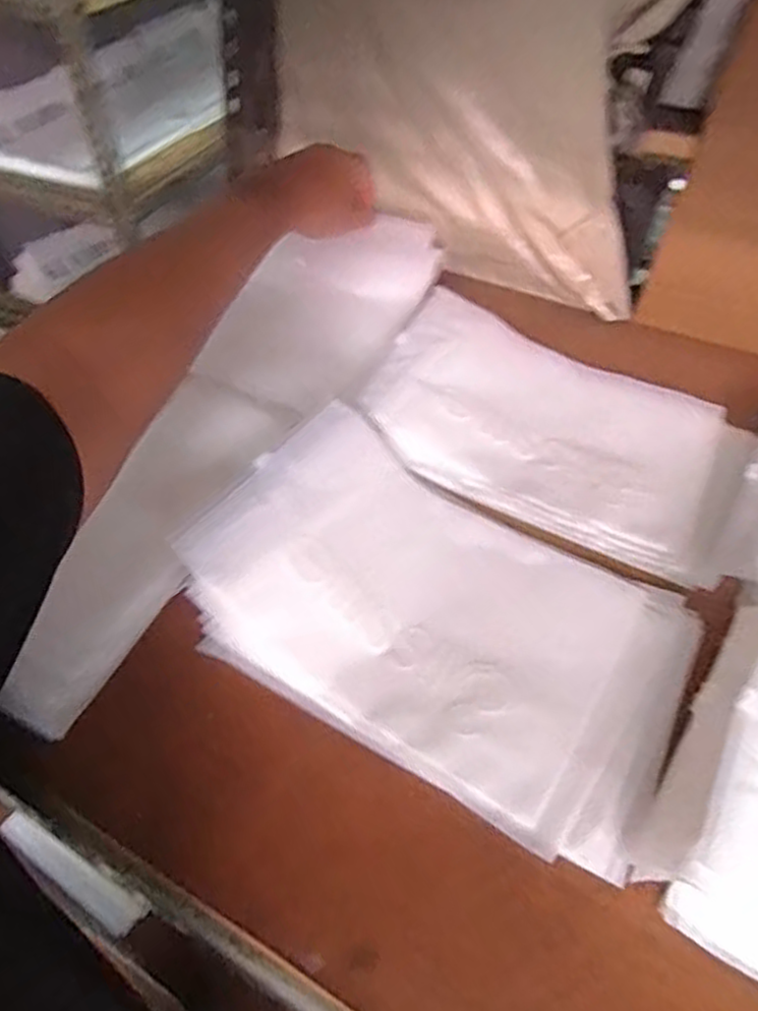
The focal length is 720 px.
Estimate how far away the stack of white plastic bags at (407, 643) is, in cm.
42.4
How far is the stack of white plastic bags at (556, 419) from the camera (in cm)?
53.9
